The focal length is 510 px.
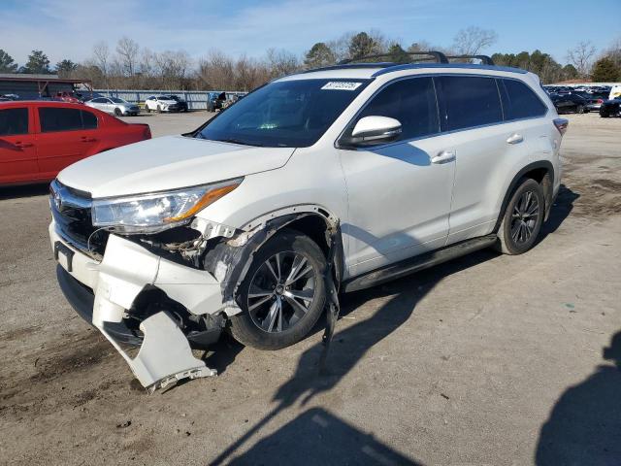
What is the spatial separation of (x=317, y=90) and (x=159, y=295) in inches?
86.0

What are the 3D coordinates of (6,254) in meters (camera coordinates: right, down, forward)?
(-3.47, 0.25, 5.85)

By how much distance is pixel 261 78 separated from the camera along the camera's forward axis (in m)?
72.6

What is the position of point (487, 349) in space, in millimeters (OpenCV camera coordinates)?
(1276, 836, 3699)

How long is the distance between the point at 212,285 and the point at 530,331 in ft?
8.16

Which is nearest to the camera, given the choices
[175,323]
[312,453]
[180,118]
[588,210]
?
[312,453]

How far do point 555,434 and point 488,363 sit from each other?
0.75 meters

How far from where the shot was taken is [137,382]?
130 inches

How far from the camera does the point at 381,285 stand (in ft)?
15.9

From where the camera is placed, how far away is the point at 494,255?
18.7 feet

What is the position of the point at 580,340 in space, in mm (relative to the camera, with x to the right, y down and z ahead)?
(2022, 802, 3840)

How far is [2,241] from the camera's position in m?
6.39

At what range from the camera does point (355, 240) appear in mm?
3852

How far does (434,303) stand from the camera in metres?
4.48

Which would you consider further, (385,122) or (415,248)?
(415,248)

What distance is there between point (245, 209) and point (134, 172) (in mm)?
776

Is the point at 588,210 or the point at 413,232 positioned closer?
the point at 413,232

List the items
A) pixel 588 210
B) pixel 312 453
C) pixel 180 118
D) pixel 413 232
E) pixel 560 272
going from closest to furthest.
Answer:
pixel 312 453, pixel 413 232, pixel 560 272, pixel 588 210, pixel 180 118

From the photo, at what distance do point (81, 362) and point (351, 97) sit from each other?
275 centimetres

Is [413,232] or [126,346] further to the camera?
[413,232]

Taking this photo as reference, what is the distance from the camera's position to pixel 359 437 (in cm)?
278

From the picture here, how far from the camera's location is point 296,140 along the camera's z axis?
3775 millimetres

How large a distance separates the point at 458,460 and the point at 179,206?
6.88ft
